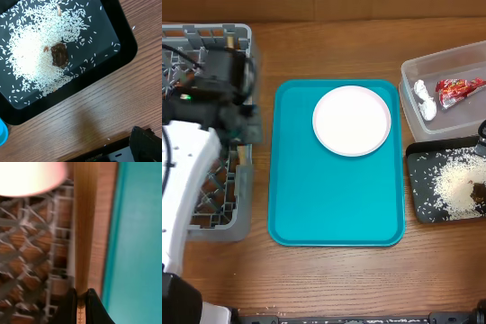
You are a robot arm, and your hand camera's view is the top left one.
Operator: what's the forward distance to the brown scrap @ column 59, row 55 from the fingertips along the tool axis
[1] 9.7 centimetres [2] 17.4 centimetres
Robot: 2
